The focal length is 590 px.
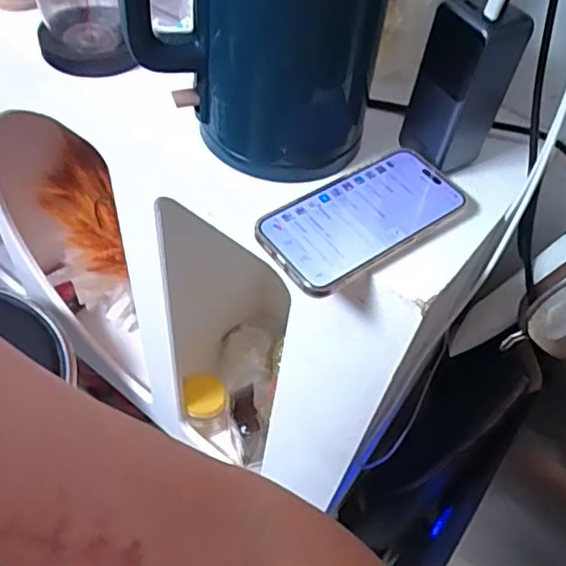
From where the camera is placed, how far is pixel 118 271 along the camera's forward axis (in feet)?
3.23

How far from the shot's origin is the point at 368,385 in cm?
53.3

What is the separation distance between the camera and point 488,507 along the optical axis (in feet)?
2.72

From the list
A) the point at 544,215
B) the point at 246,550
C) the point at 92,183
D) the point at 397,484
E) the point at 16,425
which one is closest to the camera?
the point at 16,425

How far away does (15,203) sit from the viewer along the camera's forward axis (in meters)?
0.99

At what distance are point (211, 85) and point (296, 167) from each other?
92mm

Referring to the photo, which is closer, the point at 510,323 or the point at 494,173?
the point at 494,173

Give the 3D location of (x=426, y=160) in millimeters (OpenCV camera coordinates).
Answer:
(119, -102, 491)

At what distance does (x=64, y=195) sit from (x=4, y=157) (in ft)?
0.35

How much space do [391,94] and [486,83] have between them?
0.14m

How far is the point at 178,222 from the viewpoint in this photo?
57.6 cm

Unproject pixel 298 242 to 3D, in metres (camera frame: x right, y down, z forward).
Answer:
(0.012, -0.030, 0.430)

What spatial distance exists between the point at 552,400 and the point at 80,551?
563 mm

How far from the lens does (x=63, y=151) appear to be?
2.927 feet

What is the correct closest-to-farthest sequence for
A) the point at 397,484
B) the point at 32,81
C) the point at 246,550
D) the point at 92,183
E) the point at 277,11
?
the point at 246,550 < the point at 277,11 < the point at 32,81 < the point at 397,484 < the point at 92,183

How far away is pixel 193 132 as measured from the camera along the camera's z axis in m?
0.77

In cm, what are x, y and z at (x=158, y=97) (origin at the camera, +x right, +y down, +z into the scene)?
(-14.8, -22.0, 70.1)

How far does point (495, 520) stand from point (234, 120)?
0.67m

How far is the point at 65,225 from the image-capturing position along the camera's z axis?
1.02 metres

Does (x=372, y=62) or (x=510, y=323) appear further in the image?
(x=510, y=323)

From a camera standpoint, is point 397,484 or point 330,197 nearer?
point 330,197

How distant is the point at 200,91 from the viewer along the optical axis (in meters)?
0.46

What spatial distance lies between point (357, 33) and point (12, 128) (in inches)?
24.42
